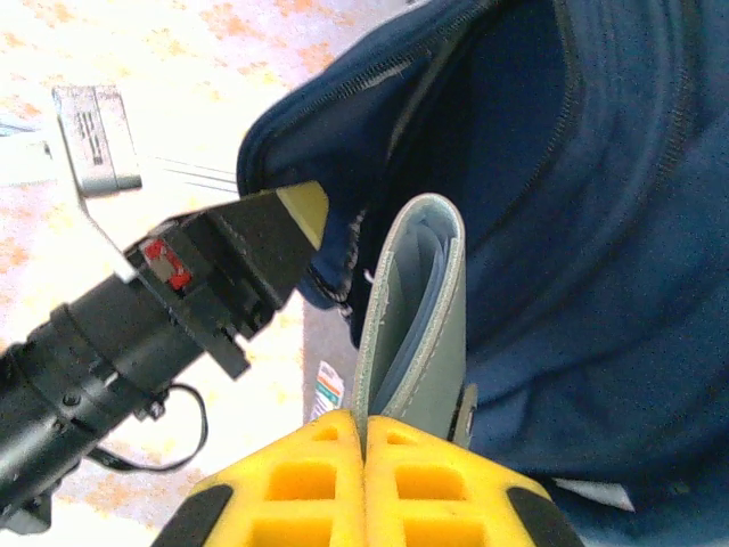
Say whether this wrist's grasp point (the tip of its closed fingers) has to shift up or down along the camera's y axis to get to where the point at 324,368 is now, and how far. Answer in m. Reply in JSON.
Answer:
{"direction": "down", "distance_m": 0.118}

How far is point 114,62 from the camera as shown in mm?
593

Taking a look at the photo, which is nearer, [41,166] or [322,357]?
[41,166]

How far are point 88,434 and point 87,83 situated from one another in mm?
620

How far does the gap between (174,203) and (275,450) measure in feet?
2.74

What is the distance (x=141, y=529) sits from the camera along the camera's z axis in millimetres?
662

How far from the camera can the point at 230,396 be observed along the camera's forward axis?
2.537 feet

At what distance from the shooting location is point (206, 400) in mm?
753

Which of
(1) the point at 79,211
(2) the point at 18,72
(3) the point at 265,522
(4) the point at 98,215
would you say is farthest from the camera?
(4) the point at 98,215

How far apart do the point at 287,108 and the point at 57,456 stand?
17.5 cm

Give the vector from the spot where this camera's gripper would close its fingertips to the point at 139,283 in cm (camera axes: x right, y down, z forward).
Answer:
(-10.1, -2.9, 10.0)

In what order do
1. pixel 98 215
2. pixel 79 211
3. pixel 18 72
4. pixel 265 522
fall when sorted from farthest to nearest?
1. pixel 98 215
2. pixel 18 72
3. pixel 79 211
4. pixel 265 522

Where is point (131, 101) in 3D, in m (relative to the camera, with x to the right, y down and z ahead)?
(-0.358, -0.252, 0.664)

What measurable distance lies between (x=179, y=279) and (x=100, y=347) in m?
0.05

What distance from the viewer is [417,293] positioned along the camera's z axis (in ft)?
0.41

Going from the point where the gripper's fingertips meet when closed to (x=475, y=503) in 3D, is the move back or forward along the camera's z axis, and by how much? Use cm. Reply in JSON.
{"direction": "back", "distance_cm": 3.3}

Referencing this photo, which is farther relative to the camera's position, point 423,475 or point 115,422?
point 115,422

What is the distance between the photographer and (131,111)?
683 mm

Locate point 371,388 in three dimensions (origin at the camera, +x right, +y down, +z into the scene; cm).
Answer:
(0.1, 2.7, 10.0)

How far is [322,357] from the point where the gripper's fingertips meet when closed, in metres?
0.63

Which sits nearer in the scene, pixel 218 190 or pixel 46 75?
pixel 46 75

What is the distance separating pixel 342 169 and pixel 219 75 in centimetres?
46.9

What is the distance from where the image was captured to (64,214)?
728mm

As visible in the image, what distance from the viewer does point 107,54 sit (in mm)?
580

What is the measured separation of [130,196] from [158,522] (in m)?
0.54

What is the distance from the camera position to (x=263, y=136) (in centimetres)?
20.9

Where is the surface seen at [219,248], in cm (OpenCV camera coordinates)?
(-7.0, -1.0, 20.7)
